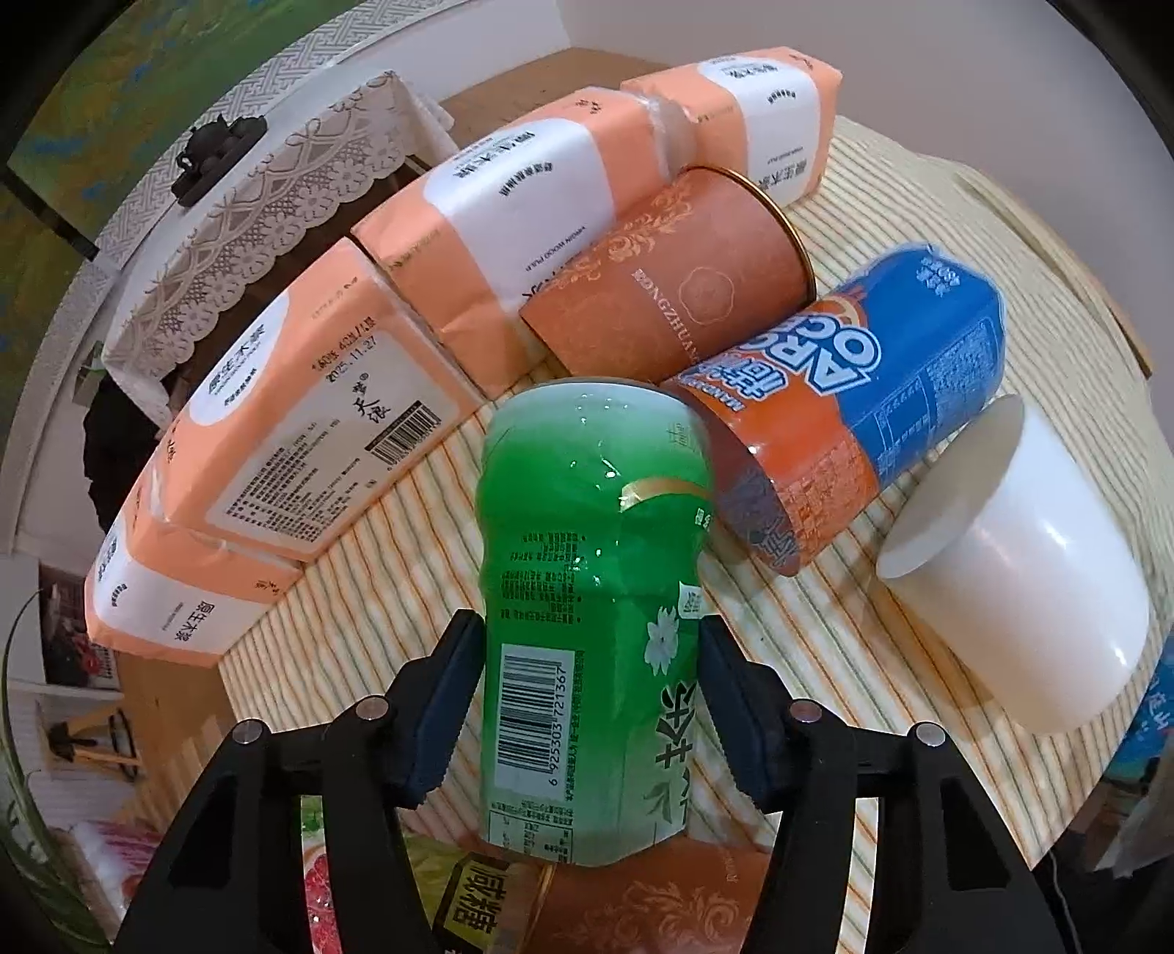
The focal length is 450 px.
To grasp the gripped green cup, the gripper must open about 50 mm.
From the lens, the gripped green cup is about 91 mm away.
